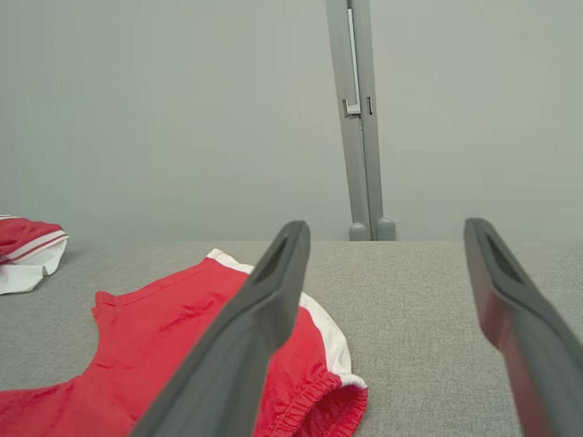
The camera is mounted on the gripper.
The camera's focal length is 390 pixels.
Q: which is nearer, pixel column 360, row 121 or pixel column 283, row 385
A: pixel column 283, row 385
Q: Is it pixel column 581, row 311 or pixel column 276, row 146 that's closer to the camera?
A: pixel column 581, row 311
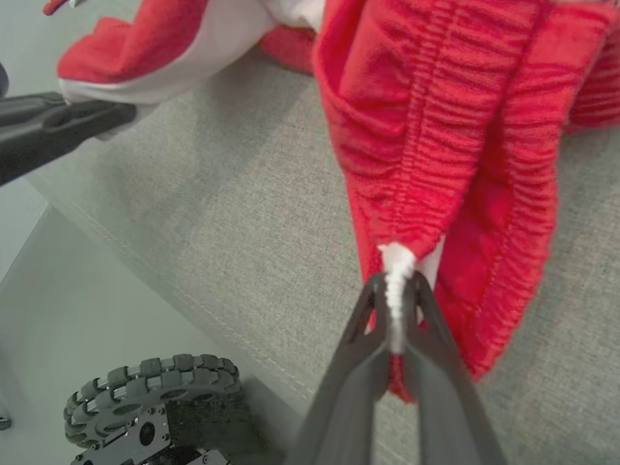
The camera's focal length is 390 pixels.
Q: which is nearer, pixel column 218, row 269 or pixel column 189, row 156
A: pixel column 218, row 269
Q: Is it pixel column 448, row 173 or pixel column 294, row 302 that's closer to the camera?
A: pixel column 448, row 173
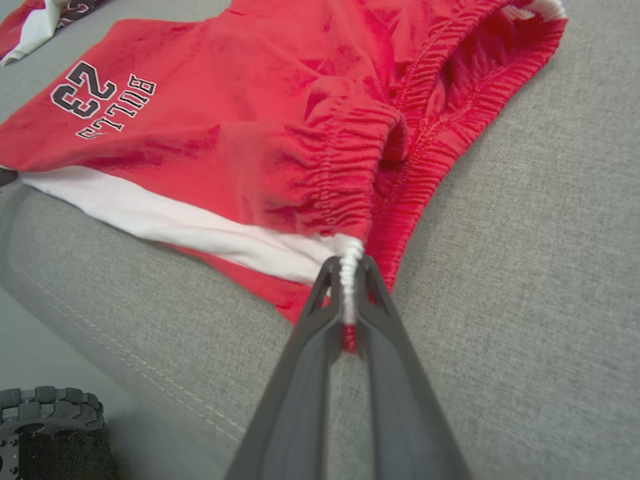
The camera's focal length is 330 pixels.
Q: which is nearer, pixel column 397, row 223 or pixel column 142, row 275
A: pixel column 397, row 223
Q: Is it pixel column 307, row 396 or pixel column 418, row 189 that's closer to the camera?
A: pixel column 307, row 396
